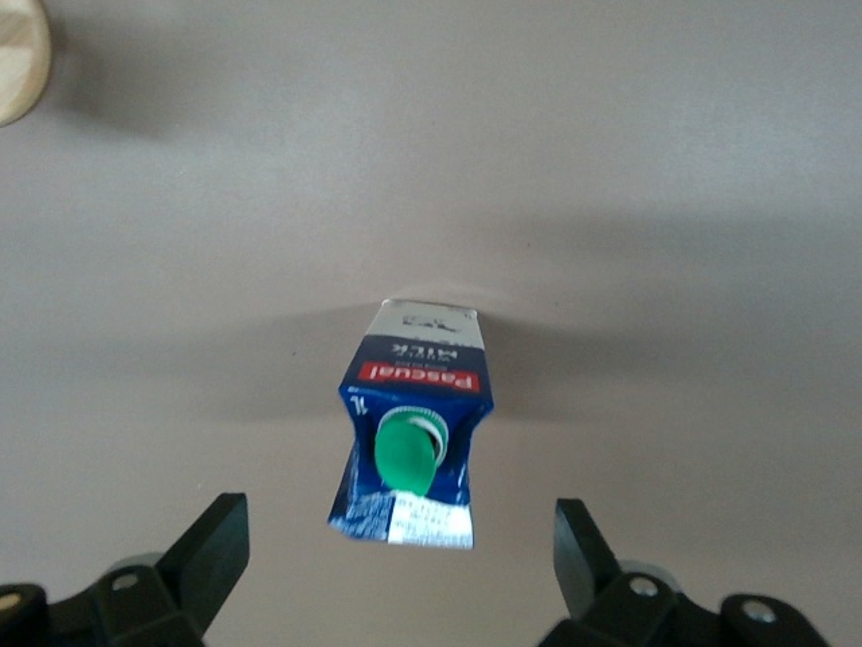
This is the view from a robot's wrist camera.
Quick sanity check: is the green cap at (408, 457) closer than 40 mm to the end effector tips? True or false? false
